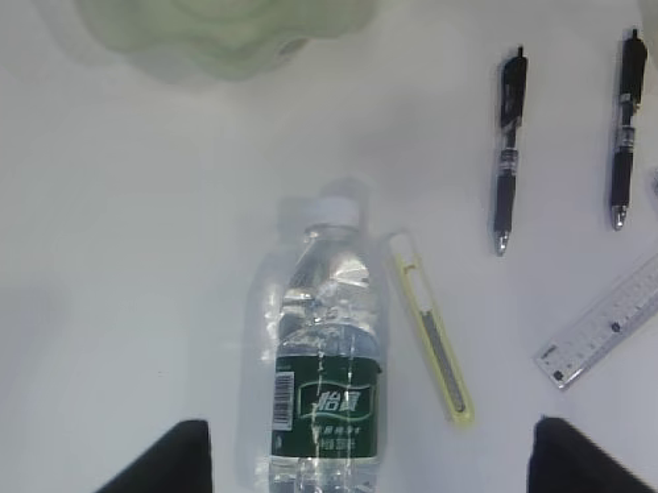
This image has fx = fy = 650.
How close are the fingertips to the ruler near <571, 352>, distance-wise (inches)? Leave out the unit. 13.1
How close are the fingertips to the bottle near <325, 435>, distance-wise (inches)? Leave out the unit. 8.9
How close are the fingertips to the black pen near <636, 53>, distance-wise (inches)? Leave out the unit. 17.1
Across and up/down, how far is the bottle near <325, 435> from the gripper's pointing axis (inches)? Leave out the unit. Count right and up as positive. [-0.9, -4.7]
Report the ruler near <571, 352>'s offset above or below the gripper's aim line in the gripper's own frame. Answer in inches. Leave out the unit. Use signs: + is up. -4.5
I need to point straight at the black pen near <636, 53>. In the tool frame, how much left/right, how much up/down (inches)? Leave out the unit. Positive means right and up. [7.4, 2.6]
